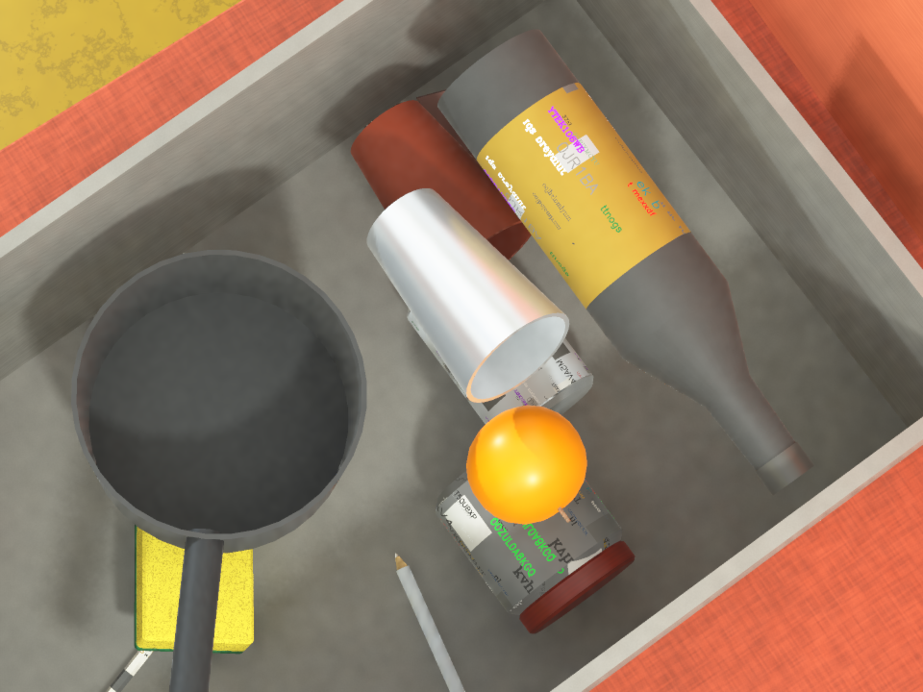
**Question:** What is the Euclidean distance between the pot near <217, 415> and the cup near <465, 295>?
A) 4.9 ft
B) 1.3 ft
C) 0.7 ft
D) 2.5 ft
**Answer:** C

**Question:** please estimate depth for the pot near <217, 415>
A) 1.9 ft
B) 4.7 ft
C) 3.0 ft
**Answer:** B

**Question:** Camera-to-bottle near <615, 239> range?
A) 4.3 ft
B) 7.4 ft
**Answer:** A

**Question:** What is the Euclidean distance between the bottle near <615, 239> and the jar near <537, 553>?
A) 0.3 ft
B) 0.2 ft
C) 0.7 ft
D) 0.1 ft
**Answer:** C

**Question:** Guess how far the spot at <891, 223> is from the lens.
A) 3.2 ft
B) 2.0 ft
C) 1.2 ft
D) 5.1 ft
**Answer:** D

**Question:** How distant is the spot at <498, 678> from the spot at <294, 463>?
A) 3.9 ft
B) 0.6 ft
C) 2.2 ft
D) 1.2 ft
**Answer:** B

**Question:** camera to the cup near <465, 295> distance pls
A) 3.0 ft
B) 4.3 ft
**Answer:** B

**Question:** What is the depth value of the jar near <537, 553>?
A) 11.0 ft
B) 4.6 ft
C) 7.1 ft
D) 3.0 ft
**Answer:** B

